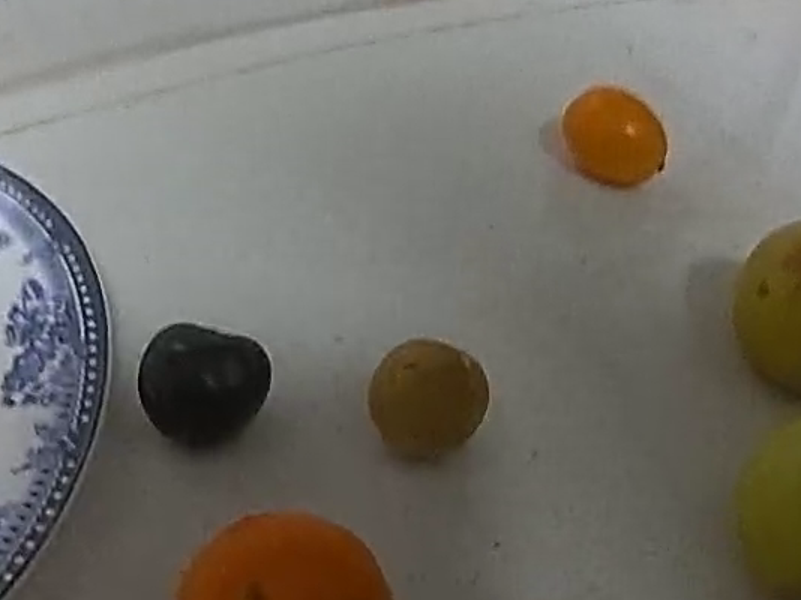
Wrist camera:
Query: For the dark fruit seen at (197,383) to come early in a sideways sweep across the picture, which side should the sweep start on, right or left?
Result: left
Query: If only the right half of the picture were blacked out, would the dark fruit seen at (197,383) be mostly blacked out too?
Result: no
